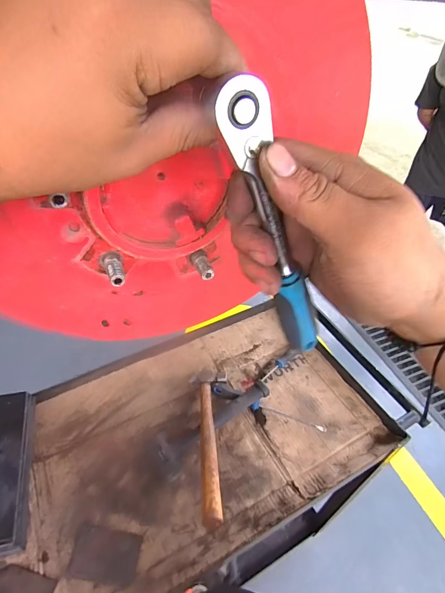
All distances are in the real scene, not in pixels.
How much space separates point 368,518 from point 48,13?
1.615 meters

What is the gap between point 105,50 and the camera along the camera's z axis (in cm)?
11.1

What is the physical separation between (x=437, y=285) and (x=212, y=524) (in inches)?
20.92

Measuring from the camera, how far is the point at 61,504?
647mm

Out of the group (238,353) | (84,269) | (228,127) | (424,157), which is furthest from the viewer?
(424,157)

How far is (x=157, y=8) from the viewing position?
0.116m

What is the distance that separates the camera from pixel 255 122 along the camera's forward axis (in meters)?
0.157

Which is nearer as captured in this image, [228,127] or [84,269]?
[228,127]

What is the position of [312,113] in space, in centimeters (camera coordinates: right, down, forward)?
(6.2, -12.7, 24.2)

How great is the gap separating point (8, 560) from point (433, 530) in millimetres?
1430

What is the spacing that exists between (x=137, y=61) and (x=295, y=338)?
7.64 inches

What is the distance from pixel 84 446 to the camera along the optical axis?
0.725 meters

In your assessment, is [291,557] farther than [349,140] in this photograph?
Yes

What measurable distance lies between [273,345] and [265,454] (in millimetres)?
277

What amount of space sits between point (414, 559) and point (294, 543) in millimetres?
438

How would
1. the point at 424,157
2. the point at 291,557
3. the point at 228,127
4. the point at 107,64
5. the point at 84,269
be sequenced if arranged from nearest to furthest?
the point at 107,64, the point at 228,127, the point at 84,269, the point at 291,557, the point at 424,157

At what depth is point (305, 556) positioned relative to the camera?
46.75 inches

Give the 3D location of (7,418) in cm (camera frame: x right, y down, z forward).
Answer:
(-42.2, 24.0, 68.8)

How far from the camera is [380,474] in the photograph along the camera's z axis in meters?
1.435

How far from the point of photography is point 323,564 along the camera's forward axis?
1.184 meters

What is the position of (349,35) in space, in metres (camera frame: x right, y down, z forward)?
(0.079, -0.161, 0.217)

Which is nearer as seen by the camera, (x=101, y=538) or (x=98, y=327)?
(x=98, y=327)

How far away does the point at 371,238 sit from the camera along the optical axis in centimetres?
15.3
